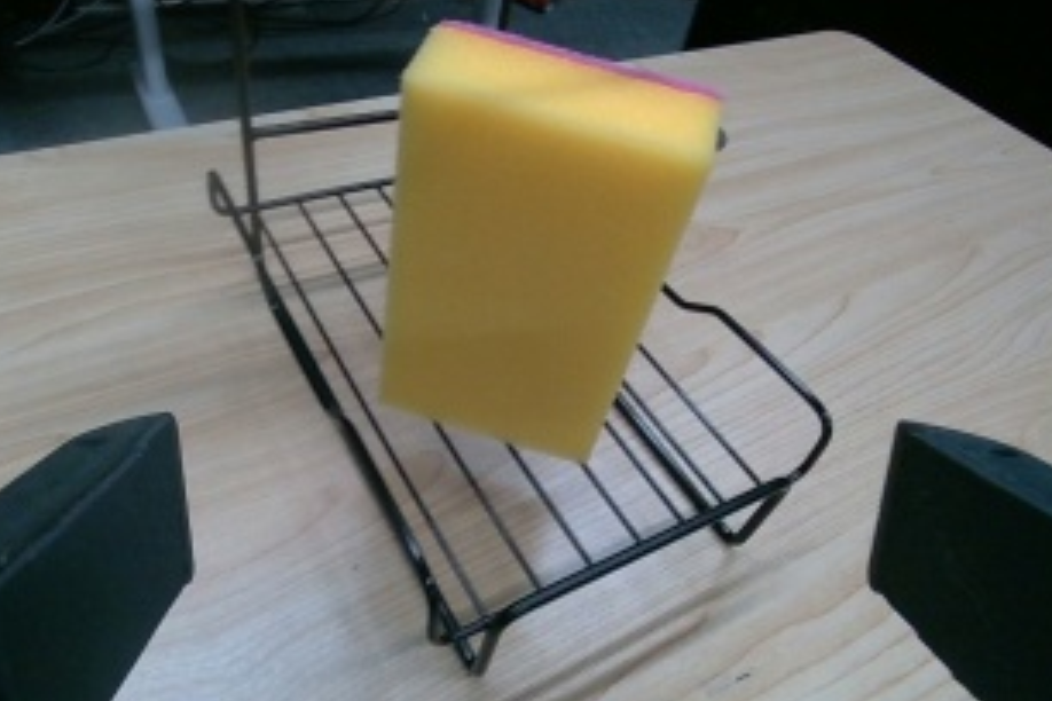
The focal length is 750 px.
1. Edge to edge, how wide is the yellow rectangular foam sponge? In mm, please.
66 millimeters
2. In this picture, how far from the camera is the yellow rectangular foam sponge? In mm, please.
160 millimeters
